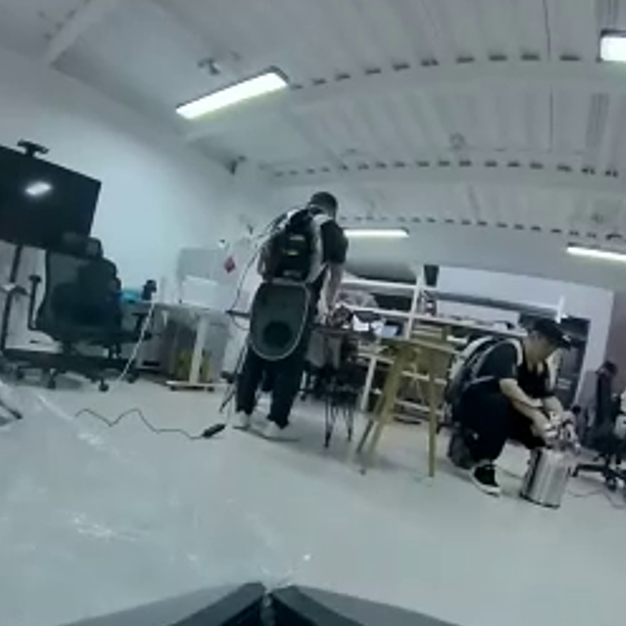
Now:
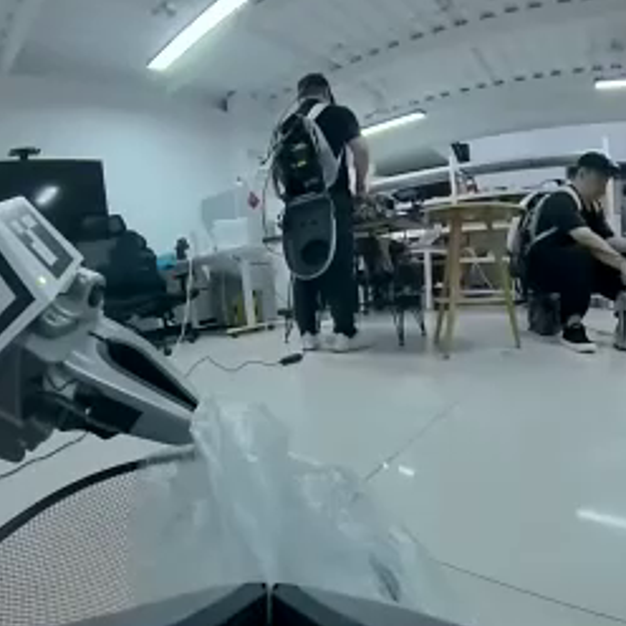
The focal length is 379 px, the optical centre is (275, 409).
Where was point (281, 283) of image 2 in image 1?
[233, 349]
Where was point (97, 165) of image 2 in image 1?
[95, 185]
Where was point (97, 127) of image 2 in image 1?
[108, 148]
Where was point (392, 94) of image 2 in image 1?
[384, 207]
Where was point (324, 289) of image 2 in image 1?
[272, 370]
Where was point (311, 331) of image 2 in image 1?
[247, 410]
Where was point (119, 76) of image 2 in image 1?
[147, 108]
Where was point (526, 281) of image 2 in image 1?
[455, 412]
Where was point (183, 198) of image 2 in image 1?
[164, 242]
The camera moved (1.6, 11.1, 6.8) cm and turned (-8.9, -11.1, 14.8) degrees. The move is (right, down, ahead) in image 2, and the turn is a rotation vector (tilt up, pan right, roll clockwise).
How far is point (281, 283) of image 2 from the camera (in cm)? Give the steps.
Match in image 1: (233, 349)
Lens distortion: small
Without the rotation = (233, 349) rotated by (8.9, 11.1, -14.8) degrees = (284, 291)
Shift in y = 291 - 283 = 8 px, too small to triangulate
Depth ≈ 463.6 cm
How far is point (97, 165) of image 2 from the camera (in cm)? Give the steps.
Match in image 1: (95, 185)
Lens distortion: too large to triangulate
Depth ≈ 275.5 cm
